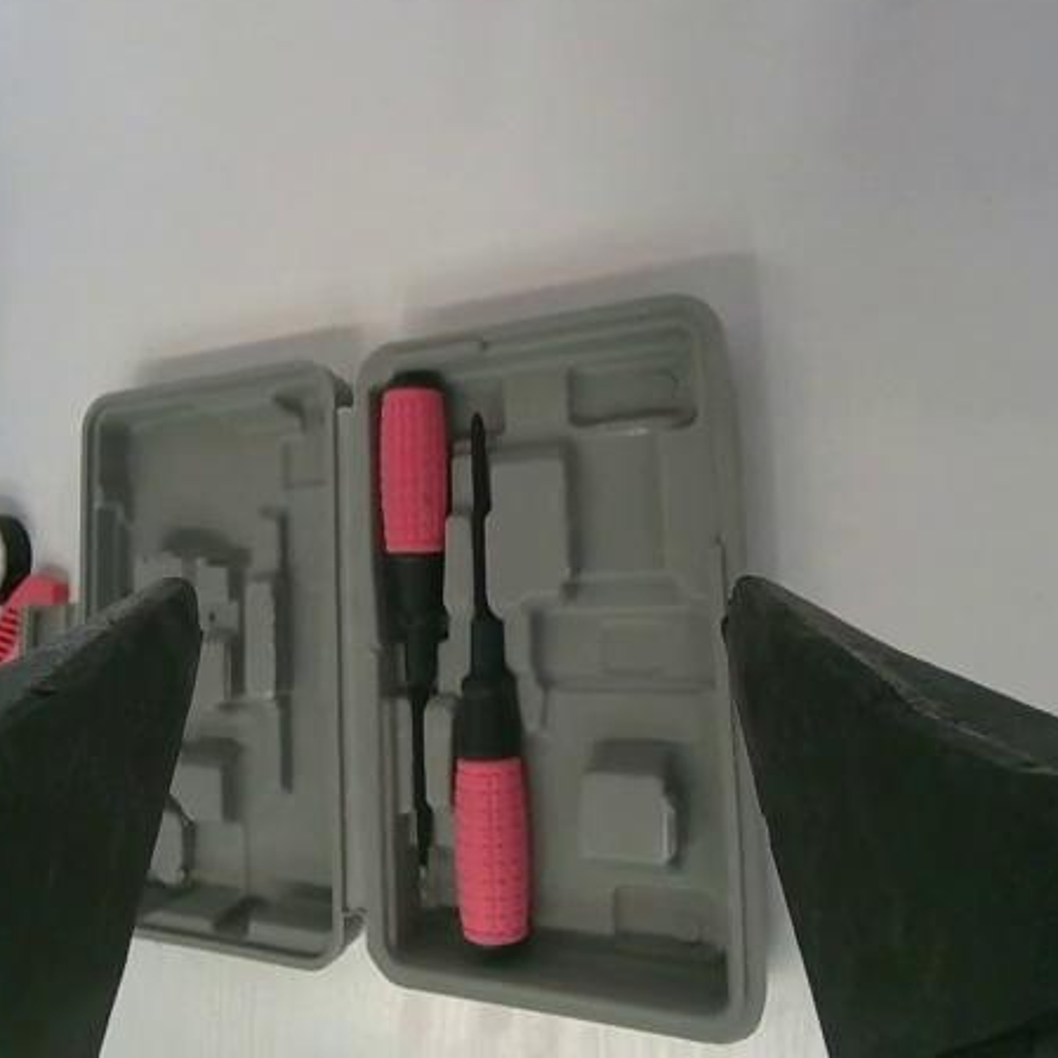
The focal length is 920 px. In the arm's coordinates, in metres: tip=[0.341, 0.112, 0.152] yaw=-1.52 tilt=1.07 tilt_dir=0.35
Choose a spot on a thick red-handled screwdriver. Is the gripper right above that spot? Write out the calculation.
Thick red-handled screwdriver: at (493, 851)
Spot straight below the gripper: (678, 591)
Gap right in the picture ≈ -0.053 m
Gap up in the picture ≈ -0.076 m
Picture right, in the arm's axes = (cos(yaw), sin(yaw)) = (cos(-1.52), sin(-1.52)) = (0.051, -0.999)
Picture up, in the arm's axes = (-sin(yaw), cos(yaw)) = (0.999, 0.051)
Move = gap right × picture right + gap up × picture up = -0.053 × (0.051, -0.999) + (-0.076) × (0.999, 0.051) = (-0.079, 0.049) m
New position = tip + move = (0.341, 0.112) + (-0.079, 0.049) = (0.262, 0.161) m
Length of the move = √((-0.079)² + 0.049²) = 0.093 m
Lined up (within 0.02 m)? 0.093 ≥ 0.02, so no
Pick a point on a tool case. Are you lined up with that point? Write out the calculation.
Tool case: at (232, 481)
Spot straight below the gripper: (678, 591)
Gap right in the picture ≈ -0.170 m
Gap up in the picture ≈ 0.041 m
Picture right, in the arm's axes = (cos(yaw), sin(yaw)) = (cos(-1.52), sin(-1.52)) = (0.051, -0.999)
Picture up, in the arm's axes = (-sin(yaw), cos(yaw)) = (0.999, 0.051)
Move = gap right × picture right + gap up × picture up = -0.170 × (0.051, -0.999) + 0.041 × (0.999, 0.051) = (0.032, 0.172) m
New position = tip + move = (0.341, 0.112) + (0.032, 0.172) = (0.373, 0.284) m
Length of the move = √(0.032² + 0.172²) = 0.175 m
Lined up (within 0.02 m)? 0.175 ≥ 0.02, so no
